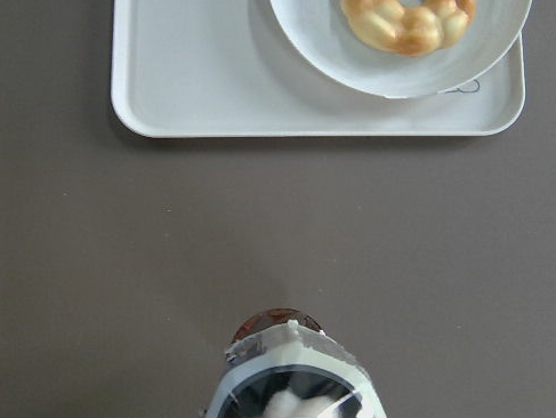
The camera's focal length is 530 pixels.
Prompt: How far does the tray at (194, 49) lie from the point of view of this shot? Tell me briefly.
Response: About 0.402 metres from the camera.

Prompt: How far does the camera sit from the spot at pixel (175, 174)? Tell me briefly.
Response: Close to 0.395 metres.

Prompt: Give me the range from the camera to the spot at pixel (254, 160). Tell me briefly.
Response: Roughly 0.399 metres from the viewpoint.

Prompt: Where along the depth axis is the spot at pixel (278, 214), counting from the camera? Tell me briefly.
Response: Around 0.396 metres.

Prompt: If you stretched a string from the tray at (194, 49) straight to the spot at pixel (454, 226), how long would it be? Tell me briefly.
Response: Roughly 0.238 metres.

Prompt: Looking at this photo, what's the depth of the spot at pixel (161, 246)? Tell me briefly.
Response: Roughly 0.390 metres from the viewpoint.

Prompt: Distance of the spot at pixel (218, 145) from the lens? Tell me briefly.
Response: Looks like 0.398 metres.

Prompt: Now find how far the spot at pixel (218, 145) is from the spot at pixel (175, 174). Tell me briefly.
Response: About 0.039 metres apart.

